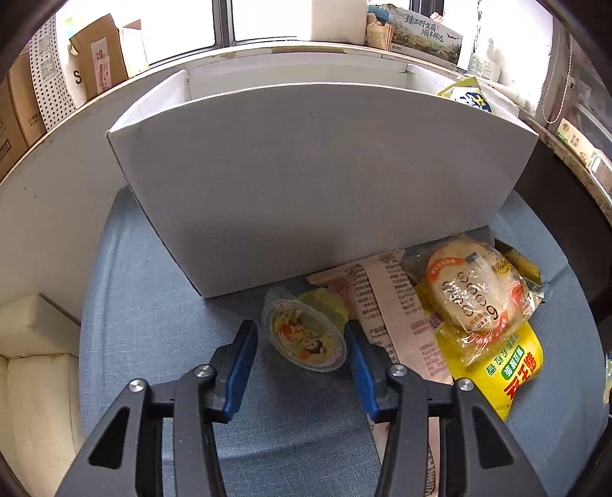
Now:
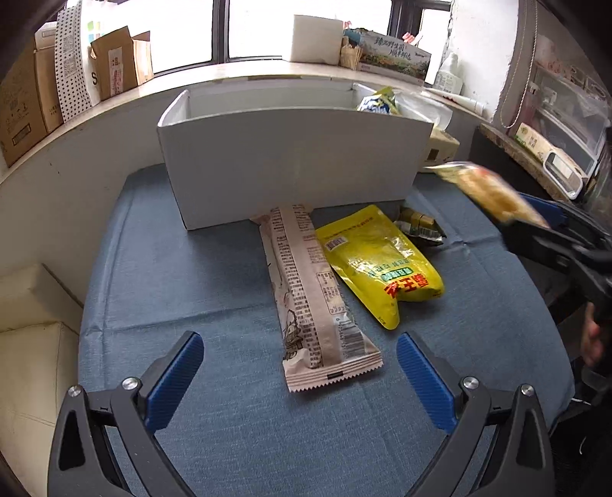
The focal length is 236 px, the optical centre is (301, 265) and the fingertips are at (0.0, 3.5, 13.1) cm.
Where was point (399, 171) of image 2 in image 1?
[492, 188]
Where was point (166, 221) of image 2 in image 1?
[169, 269]
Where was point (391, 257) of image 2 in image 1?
[504, 333]
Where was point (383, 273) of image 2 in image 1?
[504, 367]
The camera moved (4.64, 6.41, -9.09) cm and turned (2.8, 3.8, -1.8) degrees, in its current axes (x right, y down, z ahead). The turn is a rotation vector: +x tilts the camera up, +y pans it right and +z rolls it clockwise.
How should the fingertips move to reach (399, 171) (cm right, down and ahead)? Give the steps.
Match in image 1: (492, 188)
Lens distortion: too large to triangulate
Depth ≈ 25.4 cm
Right of the camera ≈ 11.9 cm
Down from the camera ≈ -11.5 cm
From the fingertips = (right, down, depth) - fingertips = (11.9, -11.5, 25.4) - (0.0, 3.5, 13.1) = (11.9, -15.0, 12.3) cm
Between the fingers? no
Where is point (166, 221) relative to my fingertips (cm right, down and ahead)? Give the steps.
Match in image 1: (169, 269)
Lens distortion: too large to triangulate
Depth ≈ 24.2 cm
Right of the camera ≈ -16.1 cm
Down from the camera ≈ -5.2 cm
From the fingertips = (right, down, depth) - fingertips = (-16.1, -5.2, 24.2) - (0.0, 3.5, 13.1) = (-16.1, -8.7, 11.1) cm
Between the fingers? no
